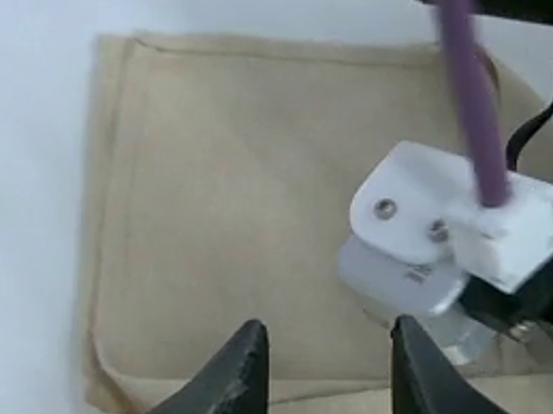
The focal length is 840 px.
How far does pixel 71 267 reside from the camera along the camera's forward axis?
0.342 m

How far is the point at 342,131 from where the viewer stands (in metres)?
0.389

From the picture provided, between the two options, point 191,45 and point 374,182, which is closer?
point 374,182

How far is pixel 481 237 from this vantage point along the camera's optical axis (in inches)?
7.25

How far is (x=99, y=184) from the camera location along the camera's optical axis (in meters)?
0.363

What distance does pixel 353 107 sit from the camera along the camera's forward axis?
15.58 inches

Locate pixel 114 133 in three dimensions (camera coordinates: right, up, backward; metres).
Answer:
(-0.071, 0.032, -0.377)

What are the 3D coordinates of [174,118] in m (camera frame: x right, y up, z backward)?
(-0.046, 0.040, -0.384)

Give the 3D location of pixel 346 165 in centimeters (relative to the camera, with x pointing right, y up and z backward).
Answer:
(3.2, 1.9, -37.9)

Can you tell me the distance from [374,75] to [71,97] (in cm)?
14.2

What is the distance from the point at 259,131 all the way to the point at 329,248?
6.7 centimetres

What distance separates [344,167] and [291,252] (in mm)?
51

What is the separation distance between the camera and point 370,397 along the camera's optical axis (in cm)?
32.3

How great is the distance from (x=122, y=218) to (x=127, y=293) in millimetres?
34

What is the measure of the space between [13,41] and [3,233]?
0.102 m

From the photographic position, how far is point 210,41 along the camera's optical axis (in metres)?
0.408

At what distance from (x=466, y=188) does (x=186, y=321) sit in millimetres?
161

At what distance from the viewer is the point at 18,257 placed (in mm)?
342

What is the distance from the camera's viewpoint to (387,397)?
0.329 meters
